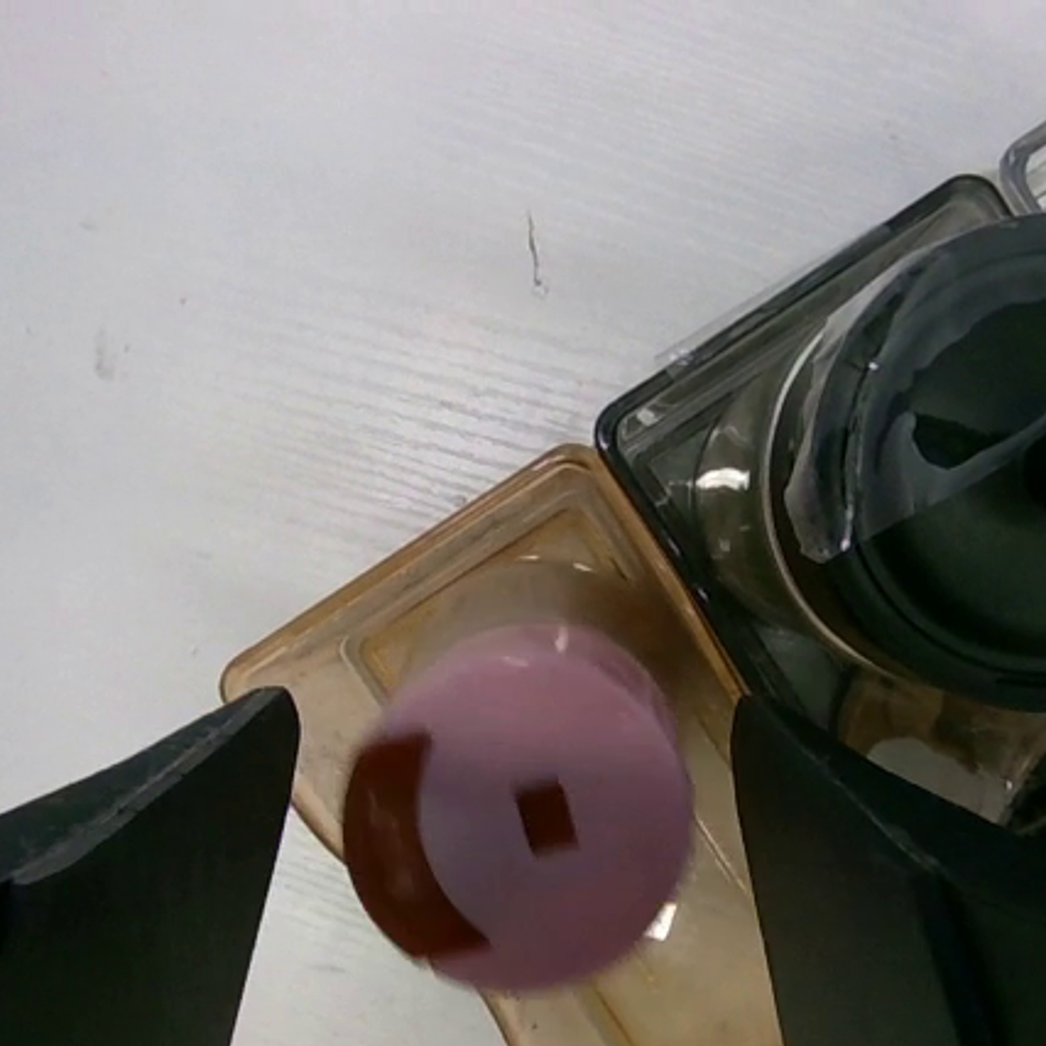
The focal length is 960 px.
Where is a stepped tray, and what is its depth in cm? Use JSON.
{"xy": [633, 1030], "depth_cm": 23.7}
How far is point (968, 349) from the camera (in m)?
0.114
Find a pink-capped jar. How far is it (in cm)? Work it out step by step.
Pixel: (520, 804)
Edges: (387, 705), (686, 852)
Size in pixels = sqrt((686 - 387)^2 + (852 - 705)^2) = 333 px
Actual size: about 4.3 cm
Depth = focal length * actual size / size in pixels = 960 * 4.3 / 333 = 12.4 cm
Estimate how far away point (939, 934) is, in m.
0.070
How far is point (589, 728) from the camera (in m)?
0.120
